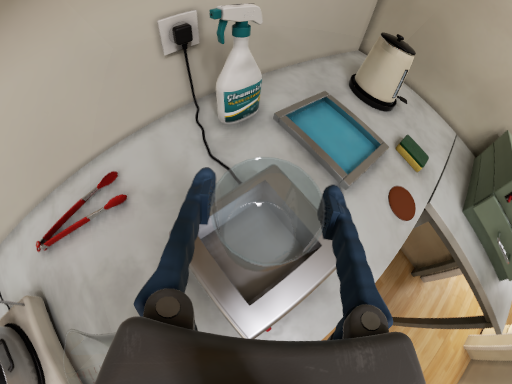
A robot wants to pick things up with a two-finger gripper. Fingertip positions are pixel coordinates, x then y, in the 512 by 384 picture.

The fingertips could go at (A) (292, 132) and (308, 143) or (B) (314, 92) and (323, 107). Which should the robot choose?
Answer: B

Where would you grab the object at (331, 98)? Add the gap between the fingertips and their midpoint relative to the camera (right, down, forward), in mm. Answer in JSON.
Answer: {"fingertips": [[366, 153], [381, 161]], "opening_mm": 43, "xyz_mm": [290, -84, 461]}

